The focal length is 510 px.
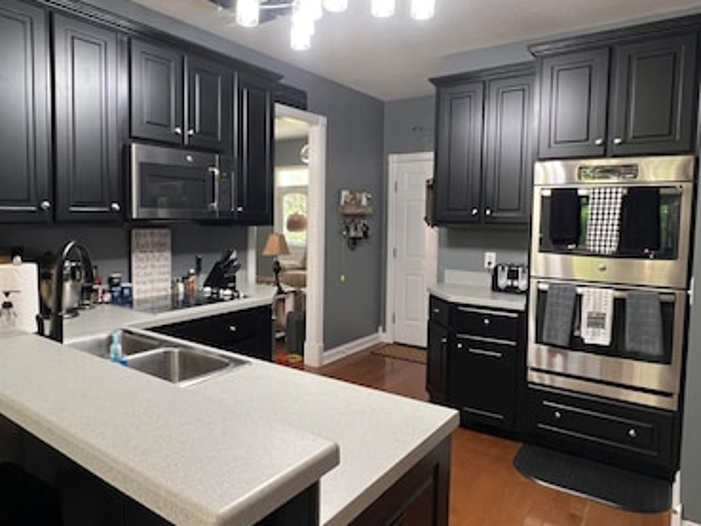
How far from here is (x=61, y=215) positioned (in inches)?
95.4

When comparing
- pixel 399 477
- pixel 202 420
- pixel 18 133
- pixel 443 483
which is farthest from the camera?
pixel 18 133

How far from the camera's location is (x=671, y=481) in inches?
117

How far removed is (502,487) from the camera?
2.86m

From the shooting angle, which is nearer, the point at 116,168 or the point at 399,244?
the point at 116,168

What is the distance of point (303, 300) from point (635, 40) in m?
4.06

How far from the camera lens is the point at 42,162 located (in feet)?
7.61

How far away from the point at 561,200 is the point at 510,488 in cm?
165

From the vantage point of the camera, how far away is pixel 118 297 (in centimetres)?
308

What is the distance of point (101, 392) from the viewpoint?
1044 millimetres

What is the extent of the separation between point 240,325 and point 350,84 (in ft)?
9.35

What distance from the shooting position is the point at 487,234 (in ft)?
14.2

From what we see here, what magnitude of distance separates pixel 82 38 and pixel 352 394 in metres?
2.24

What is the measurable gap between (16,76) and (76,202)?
2.08ft

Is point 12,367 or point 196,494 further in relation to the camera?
point 12,367

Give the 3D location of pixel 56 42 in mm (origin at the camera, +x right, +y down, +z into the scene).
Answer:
(-1437, -1071, 2320)

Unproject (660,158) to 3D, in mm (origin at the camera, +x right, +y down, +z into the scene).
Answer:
(1648, -567, 2819)

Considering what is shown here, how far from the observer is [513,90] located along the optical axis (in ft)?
12.0

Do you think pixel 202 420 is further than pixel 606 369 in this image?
No

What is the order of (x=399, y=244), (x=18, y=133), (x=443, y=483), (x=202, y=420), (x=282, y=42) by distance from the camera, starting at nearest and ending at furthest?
1. (x=202, y=420)
2. (x=443, y=483)
3. (x=18, y=133)
4. (x=282, y=42)
5. (x=399, y=244)

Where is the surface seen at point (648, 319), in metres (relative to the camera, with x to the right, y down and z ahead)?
(1.58, 0.30, 2.84)

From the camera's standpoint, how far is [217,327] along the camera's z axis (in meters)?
3.04

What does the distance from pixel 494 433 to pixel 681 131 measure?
215cm
